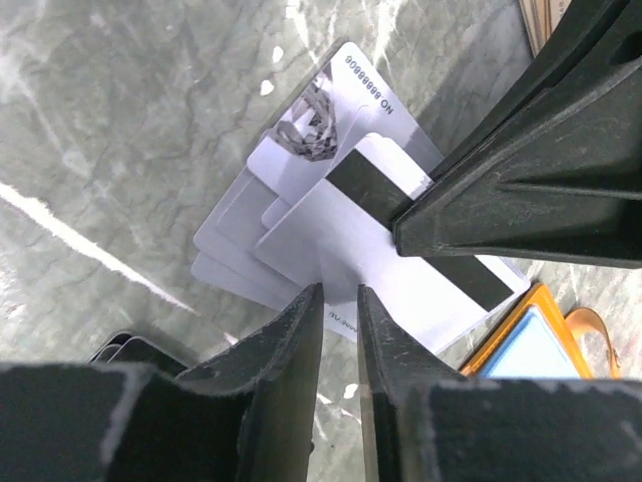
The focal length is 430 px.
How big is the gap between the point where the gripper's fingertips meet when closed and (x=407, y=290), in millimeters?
25

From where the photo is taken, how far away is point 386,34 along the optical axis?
0.490 feet

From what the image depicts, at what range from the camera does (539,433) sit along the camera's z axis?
29 mm

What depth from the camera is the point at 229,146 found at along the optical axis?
13.7 centimetres

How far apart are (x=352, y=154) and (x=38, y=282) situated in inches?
3.72

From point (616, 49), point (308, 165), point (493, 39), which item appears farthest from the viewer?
point (493, 39)

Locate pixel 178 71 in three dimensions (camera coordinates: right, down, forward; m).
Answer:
(-0.040, -0.048, 0.126)

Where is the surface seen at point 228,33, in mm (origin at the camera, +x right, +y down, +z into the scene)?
(-27, -60, 129)

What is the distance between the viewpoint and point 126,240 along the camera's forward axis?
0.13 m

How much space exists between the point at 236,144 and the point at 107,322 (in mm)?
66

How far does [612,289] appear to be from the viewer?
250 millimetres

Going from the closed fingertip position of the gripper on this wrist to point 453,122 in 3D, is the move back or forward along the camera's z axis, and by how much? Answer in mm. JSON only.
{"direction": "forward", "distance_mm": 21}

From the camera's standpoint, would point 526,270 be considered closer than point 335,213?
No

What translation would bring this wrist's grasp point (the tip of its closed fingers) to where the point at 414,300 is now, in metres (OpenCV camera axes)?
(0.028, 0.003, 0.007)

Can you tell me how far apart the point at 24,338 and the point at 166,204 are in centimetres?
5.3

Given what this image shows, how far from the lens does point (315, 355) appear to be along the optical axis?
13.9 centimetres

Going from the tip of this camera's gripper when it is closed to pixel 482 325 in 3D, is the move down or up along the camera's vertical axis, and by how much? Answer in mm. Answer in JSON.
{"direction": "down", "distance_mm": 23}

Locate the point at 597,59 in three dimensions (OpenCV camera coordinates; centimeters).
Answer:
(7.2, -4.7, 10.7)

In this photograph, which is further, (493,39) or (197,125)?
(493,39)

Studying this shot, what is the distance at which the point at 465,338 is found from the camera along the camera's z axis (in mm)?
203

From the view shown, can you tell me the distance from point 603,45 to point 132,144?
5.11 inches

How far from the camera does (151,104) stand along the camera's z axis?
12.5 centimetres

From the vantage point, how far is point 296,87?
14.1 centimetres

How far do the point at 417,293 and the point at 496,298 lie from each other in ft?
0.10

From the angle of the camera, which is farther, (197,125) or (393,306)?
(393,306)

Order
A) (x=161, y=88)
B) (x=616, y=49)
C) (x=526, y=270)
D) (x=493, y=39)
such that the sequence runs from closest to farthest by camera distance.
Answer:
(x=616, y=49)
(x=161, y=88)
(x=493, y=39)
(x=526, y=270)

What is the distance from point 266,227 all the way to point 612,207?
0.11 meters
